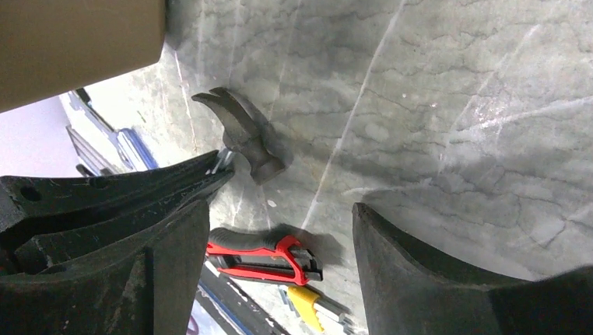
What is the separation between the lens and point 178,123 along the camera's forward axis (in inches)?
10.28

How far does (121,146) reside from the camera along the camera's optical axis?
1.239 ft

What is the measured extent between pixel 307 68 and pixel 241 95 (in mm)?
54

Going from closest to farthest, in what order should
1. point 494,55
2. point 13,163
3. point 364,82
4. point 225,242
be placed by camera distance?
1. point 494,55
2. point 364,82
3. point 225,242
4. point 13,163

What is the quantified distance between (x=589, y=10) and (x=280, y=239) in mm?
164

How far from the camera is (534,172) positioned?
96mm

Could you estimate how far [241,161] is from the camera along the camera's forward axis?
213 millimetres

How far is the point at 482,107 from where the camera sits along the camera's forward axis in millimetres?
98

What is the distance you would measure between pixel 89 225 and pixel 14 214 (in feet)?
0.104

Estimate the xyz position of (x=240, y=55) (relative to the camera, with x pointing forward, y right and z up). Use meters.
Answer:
(0.169, -0.028, 0.056)

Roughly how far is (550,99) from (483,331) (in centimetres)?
6.5

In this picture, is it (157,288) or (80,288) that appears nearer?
(80,288)

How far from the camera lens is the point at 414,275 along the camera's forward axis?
72mm

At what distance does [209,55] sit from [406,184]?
130mm

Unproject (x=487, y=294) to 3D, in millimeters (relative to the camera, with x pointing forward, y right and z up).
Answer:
(45, 25, -17)

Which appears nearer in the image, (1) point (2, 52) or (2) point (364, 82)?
(2) point (364, 82)

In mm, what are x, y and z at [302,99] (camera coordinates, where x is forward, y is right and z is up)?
(151, 3, 30)

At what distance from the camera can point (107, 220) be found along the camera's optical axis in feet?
0.527

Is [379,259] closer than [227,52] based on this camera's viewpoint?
Yes

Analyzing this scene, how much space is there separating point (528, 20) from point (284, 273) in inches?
6.74

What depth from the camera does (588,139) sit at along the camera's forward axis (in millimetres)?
84

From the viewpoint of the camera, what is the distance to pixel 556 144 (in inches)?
3.51

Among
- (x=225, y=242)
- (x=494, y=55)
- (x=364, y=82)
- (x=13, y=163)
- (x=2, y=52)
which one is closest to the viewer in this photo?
(x=494, y=55)
